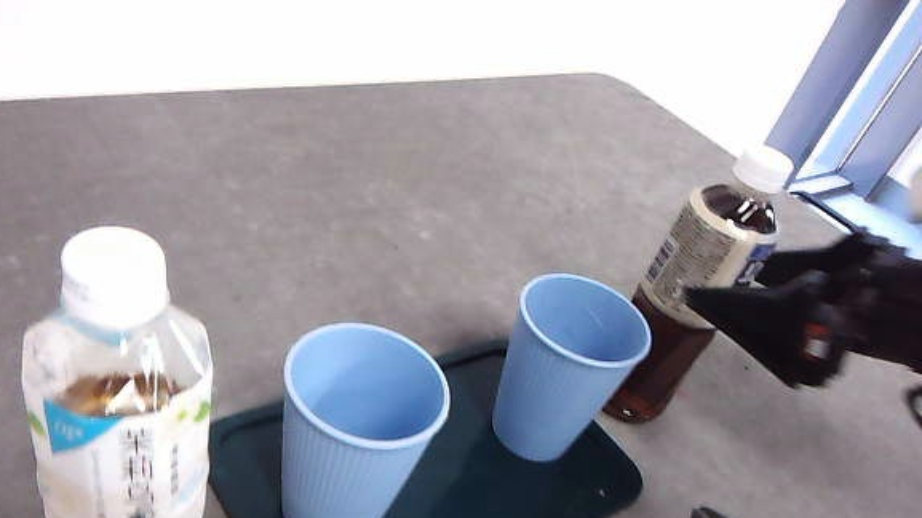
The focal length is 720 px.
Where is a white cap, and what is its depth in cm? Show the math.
Position in the image: (114, 266)
Edges: (115, 227), (115, 328)
Size in pixels = 328 - 227 = 101 px
Real size ≈ 3.3 cm
Distance from the camera = focal length × real size / size in pixels = 720 × 3.3 / 101 = 23.5 cm
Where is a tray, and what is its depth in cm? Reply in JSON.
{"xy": [476, 510], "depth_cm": 45.8}
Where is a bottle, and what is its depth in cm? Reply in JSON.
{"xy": [117, 365], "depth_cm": 24.0}
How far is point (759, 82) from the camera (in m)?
1.459
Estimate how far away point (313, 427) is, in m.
0.335
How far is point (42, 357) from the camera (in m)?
0.240
